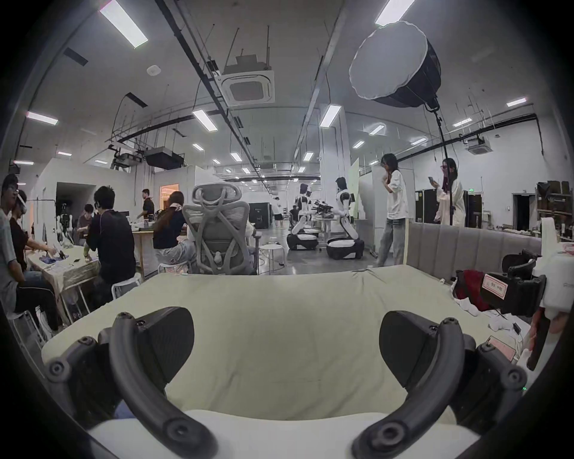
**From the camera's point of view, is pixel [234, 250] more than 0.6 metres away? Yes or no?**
yes

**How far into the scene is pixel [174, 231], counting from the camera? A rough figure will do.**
approx. 1.5 metres

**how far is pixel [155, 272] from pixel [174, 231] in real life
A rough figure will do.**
approx. 1.3 metres

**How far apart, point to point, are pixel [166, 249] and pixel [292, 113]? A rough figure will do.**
approx. 6.5 metres

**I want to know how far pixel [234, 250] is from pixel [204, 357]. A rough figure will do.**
approx. 1.0 metres

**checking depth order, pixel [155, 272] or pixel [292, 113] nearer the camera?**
pixel [155, 272]

